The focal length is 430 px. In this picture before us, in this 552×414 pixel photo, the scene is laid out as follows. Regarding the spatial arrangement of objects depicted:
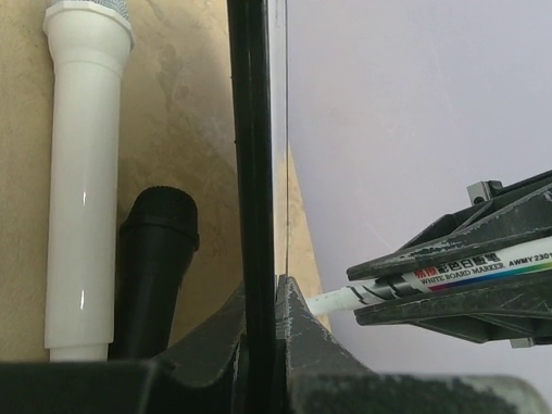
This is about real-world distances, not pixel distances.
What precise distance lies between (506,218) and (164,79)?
1.011ft

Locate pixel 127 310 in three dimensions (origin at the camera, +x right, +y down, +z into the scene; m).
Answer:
(-0.083, 0.058, 0.238)

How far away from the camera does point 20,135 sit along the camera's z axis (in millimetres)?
229

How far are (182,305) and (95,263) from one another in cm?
11.2

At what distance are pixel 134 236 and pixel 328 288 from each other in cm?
46.4

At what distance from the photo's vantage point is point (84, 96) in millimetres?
235

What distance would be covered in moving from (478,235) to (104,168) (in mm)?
188

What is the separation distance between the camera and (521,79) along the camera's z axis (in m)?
0.564

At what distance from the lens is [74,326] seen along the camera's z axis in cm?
20.3

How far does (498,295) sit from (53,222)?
204 millimetres

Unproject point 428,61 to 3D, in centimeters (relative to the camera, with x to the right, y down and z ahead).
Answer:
(22.4, -21.3, 61.2)

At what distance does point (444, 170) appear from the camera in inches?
23.76

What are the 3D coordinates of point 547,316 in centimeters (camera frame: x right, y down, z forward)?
(8.9, 3.6, 13.3)

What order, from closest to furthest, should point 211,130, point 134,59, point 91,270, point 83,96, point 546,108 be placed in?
point 91,270 < point 83,96 < point 134,59 < point 211,130 < point 546,108

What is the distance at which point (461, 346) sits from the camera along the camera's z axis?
23.53 inches

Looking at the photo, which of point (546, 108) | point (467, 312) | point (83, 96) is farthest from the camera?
point (546, 108)

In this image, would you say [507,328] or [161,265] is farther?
[161,265]

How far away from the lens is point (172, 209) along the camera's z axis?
0.265 metres

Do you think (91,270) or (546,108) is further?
(546,108)

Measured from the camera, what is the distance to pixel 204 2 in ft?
1.596

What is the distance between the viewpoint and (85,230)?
0.218m

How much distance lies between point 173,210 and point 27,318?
96 mm

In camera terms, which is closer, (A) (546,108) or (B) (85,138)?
(B) (85,138)
